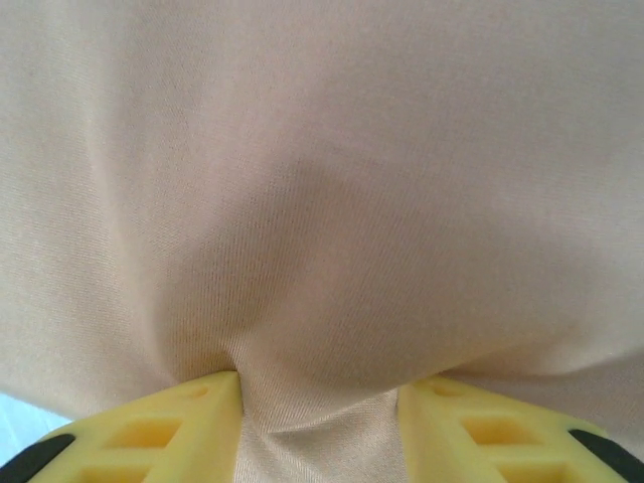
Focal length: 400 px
**Question:** i need the depth for point 161,35
**Answer:** about 0.089 metres

**Question:** How much distance separates the camera from point 625,212?
**Answer:** about 0.083 metres

**Question:** Estimate depth: point 552,378.
**Answer:** about 0.090 metres

**Question:** What's the distance from my viewpoint to point 278,327?
**Answer:** about 0.091 metres

**Question:** What's the straight distance from point 552,378 over to point 311,304?
**Answer:** about 0.058 metres

**Question:** i need the depth for point 311,304
**Answer:** about 0.088 metres

**Question:** Can you tell how far point 250,162 is from the camera?
**Answer:** about 0.086 metres

**Question:** please estimate depth for point 86,28
**Answer:** about 0.092 metres

